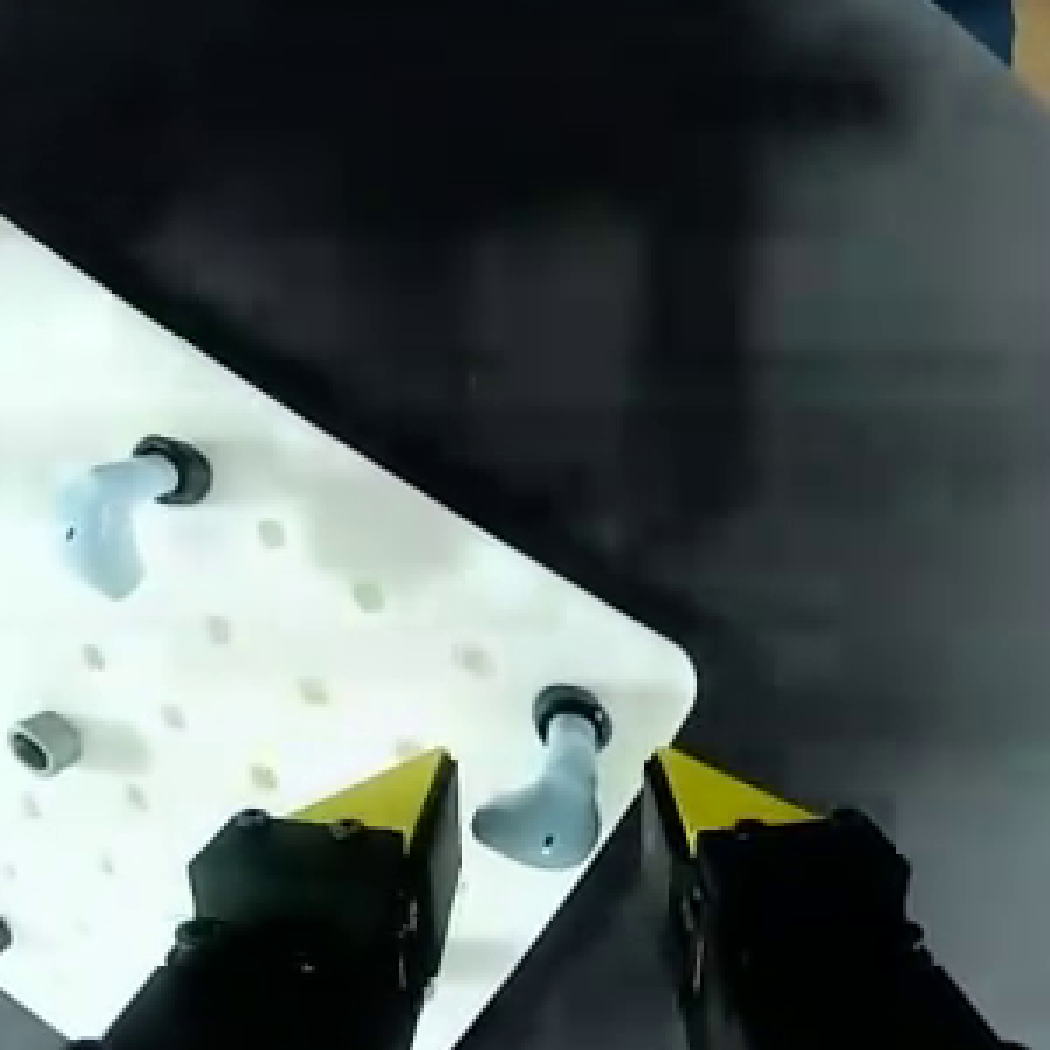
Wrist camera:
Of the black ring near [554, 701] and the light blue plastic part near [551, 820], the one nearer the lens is the light blue plastic part.
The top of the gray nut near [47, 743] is 0.7 in above the work surface.
